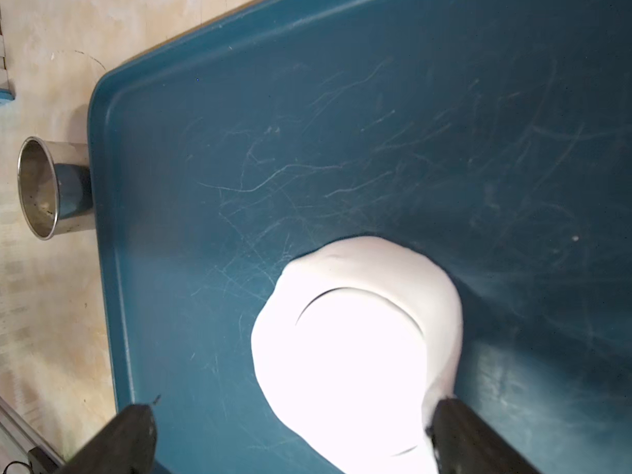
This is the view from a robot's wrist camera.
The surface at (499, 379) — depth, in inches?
4.8 in.
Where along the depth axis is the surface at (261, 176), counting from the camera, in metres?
0.164 m.
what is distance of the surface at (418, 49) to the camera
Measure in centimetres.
12.3 cm.
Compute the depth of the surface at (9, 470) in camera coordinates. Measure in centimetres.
36.7 cm.
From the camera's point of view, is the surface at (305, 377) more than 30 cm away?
No.
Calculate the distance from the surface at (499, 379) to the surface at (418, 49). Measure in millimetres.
109 mm.
